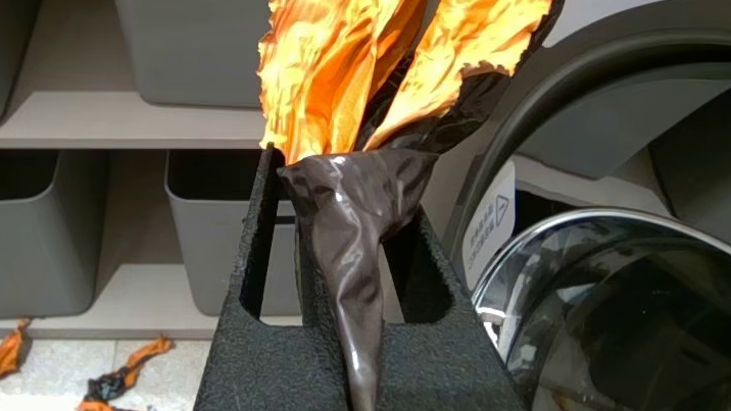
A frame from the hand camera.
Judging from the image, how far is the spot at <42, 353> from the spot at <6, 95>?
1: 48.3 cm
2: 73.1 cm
1
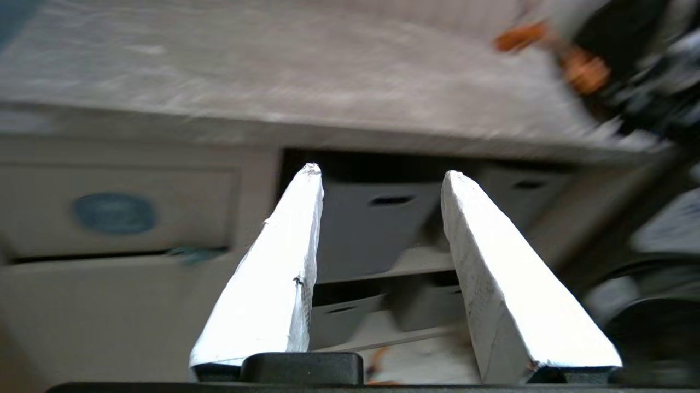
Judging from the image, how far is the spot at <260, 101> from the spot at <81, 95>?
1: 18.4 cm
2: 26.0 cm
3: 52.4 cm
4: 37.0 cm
1
